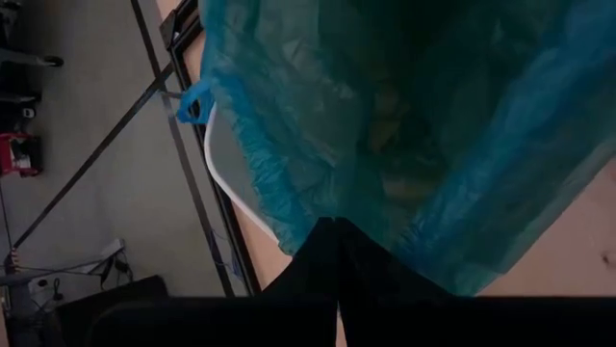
Hey, which is nearer the camera, the spot at x=242, y=262 or the spot at x=526, y=256?
(1) the spot at x=242, y=262
(2) the spot at x=526, y=256
2
Hey, which is nearer the camera, the spot at x=111, y=230 or the spot at x=171, y=250?
(1) the spot at x=171, y=250
(2) the spot at x=111, y=230
1
Hey, which is nearer the camera, the spot at x=28, y=227 or the spot at x=146, y=98?
(1) the spot at x=28, y=227
(2) the spot at x=146, y=98
2
the depth at the spot at x=119, y=36?
(1) 124 cm
(2) 222 cm
2
Next, the distance between the spot at x=119, y=36 and the spot at x=526, y=256.
(1) 401 cm
(2) 596 cm
(3) 270 cm
3
How far is it from the spot at x=28, y=227 over to the spot at x=242, y=262?
(1) 607 cm
(2) 404 cm
(3) 268 cm
2
What is the distance between the spot at x=146, y=98 and the spot at x=171, y=250, measured point to point?
(1) 35 cm
(2) 59 cm
(3) 101 cm
3
